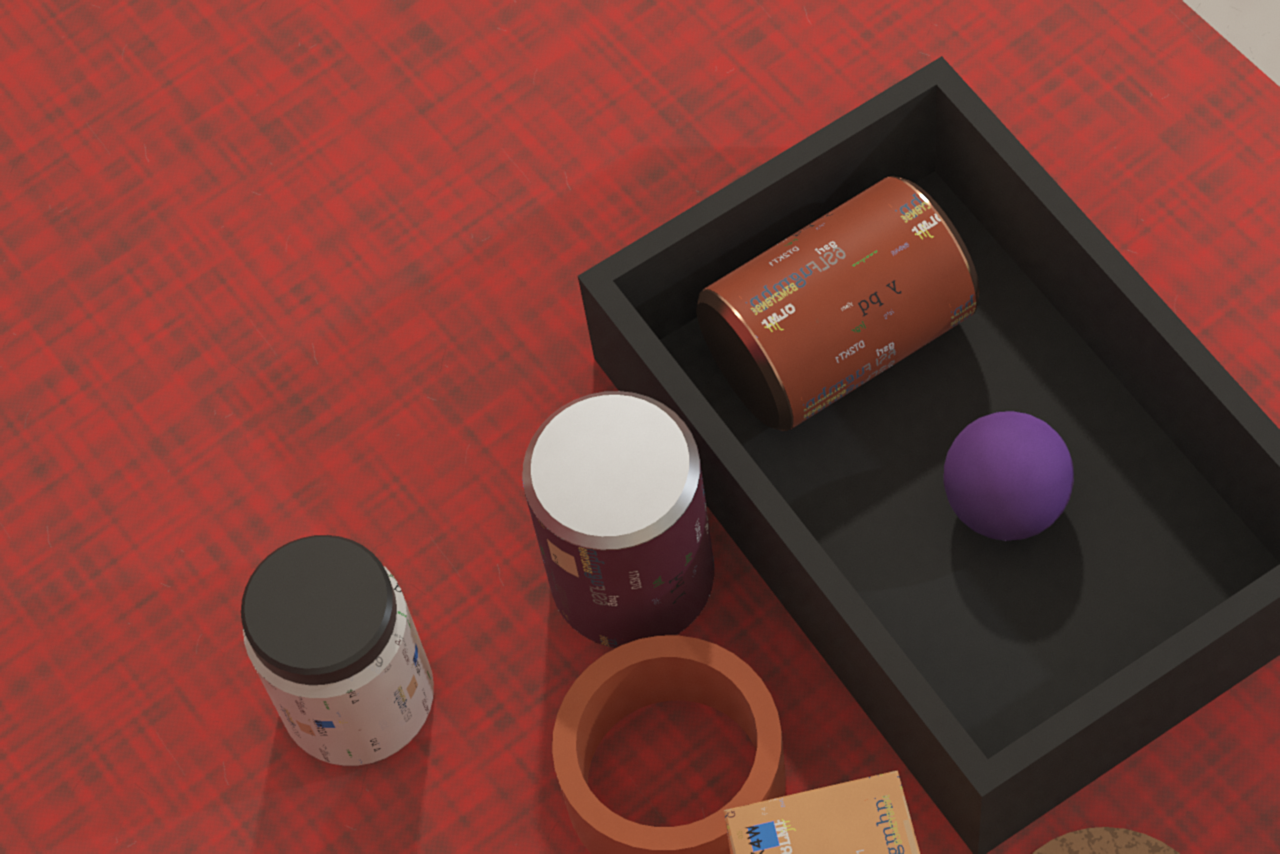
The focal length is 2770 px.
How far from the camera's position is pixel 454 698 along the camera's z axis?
122.2 cm

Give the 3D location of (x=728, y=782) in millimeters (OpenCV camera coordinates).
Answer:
(38, 153, 1193)

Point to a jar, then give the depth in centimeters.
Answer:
(337,649), 112.5 centimeters

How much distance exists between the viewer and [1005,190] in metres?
1.261

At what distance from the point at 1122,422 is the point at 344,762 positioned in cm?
38.1

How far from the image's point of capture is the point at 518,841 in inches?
46.78

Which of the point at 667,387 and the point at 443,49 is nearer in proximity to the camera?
the point at 667,387

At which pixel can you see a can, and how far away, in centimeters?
(620, 517), 113.4 centimeters

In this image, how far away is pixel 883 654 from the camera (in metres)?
1.134

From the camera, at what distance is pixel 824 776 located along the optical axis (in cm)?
119.0

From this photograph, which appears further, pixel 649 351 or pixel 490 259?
pixel 490 259

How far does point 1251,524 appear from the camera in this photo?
122.0cm

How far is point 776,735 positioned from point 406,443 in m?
0.245

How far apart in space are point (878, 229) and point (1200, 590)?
0.213m

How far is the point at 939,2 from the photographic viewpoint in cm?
137.8

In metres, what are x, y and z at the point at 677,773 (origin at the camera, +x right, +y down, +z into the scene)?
(0.016, 0.150, 1.197)

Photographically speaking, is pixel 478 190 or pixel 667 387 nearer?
pixel 667 387

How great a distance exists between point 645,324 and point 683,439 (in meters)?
0.086

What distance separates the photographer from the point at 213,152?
4.501 feet
